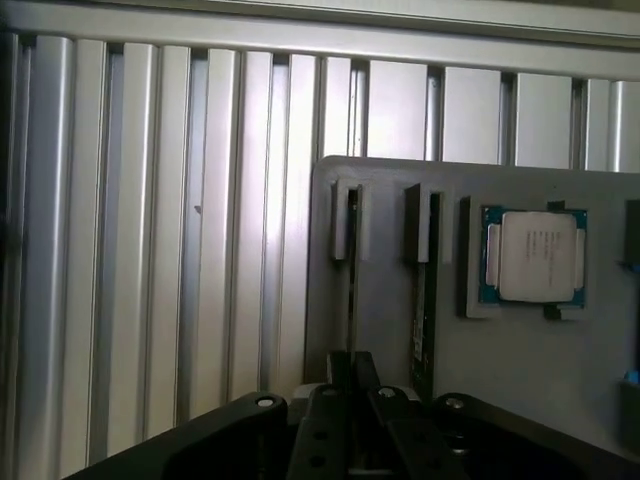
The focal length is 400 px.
Find the depth of the ribbed aluminium table at (151, 251). Roughly is fine.
=> ~0.19 m
So how far away from us is the square silver processor at (532, 255) in this picture? Roughly is fine.
=> ~0.18 m
Is the grey holder plate at (385, 331) in excess of 0.3 m from the lens? Write 1 for yes and 0 for no.
=> 0
Estimate, in the real 3D scene, the distance from the ribbed aluminium table at (151, 251) to the ram at (352, 262). Roughly is fine.
=> ~0.10 m
